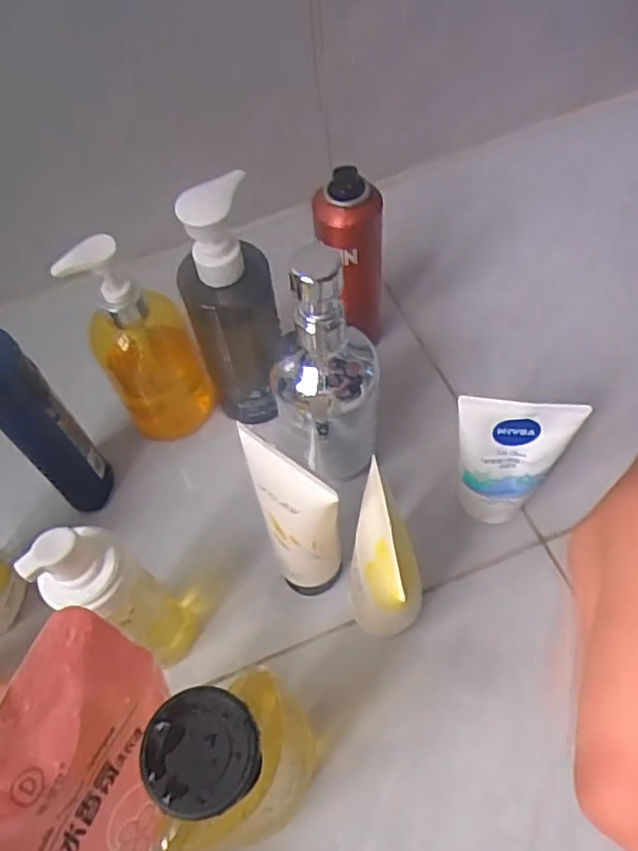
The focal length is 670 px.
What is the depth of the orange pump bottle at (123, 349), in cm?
48.8
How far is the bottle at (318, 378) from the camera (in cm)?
43.3
